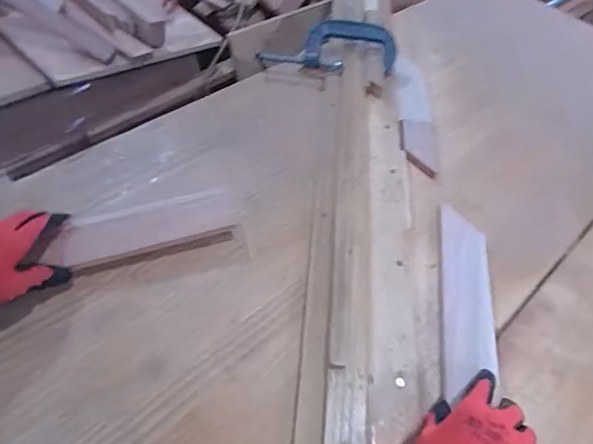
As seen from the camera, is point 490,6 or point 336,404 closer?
point 336,404

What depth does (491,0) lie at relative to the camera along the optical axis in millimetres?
1113

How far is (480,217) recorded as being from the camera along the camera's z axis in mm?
622

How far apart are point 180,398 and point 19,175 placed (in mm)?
437

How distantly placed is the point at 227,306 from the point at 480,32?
111.4 cm

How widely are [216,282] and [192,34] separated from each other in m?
0.80

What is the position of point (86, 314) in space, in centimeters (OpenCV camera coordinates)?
(-24.7, 10.9, 53.8)

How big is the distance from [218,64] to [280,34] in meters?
0.19

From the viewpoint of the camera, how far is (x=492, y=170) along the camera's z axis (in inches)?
26.40

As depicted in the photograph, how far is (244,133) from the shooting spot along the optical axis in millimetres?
713

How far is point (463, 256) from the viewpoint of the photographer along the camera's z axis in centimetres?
57.8

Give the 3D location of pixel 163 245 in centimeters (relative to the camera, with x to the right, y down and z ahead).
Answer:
(-16.9, 2.9, 56.9)

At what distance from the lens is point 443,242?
594mm

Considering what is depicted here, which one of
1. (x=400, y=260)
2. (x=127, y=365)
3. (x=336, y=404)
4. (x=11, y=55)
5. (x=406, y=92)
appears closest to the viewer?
(x=336, y=404)

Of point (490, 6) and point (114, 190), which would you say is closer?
point (114, 190)

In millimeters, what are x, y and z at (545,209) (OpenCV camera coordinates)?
(385, -19, 619)

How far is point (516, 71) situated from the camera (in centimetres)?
126.7

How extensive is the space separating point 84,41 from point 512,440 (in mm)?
1043

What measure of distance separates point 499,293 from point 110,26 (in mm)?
978

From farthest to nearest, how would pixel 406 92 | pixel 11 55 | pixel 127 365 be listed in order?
1. pixel 11 55
2. pixel 406 92
3. pixel 127 365

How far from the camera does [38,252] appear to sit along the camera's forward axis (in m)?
0.54

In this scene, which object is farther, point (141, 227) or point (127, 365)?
point (141, 227)

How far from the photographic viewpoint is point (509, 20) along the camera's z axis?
1158 mm
